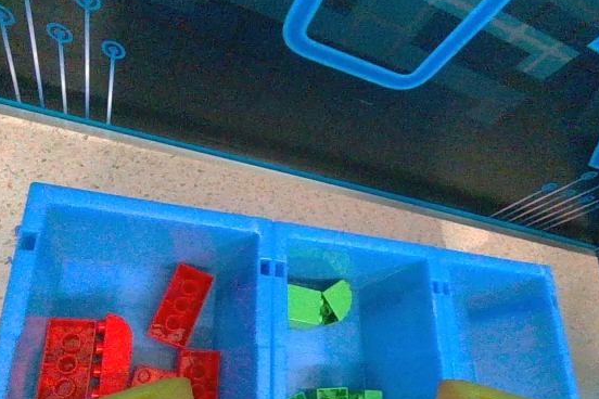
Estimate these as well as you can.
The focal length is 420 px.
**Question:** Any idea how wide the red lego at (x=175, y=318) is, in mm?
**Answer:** 32

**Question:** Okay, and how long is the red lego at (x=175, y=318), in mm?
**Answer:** 64

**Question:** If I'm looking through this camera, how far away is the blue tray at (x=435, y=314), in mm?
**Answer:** 347

